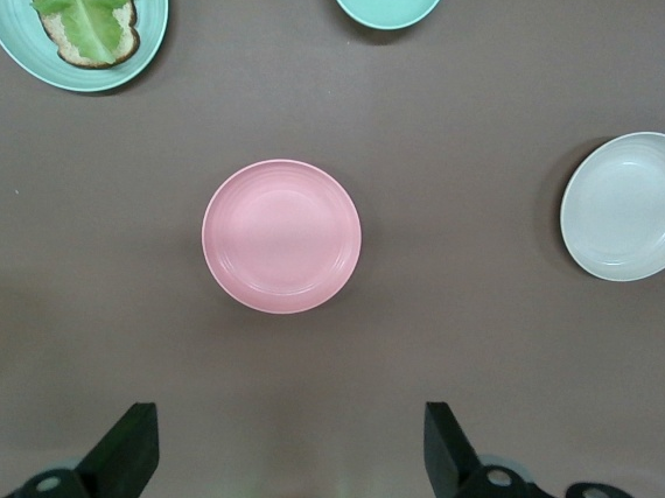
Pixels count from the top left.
Query: Tell me which of pixel x=79, y=174 and pixel x=15, y=464 is more distant from the lens.
Result: Pixel x=15, y=464
Query: Point to a pink plate.
Result: x=280, y=236
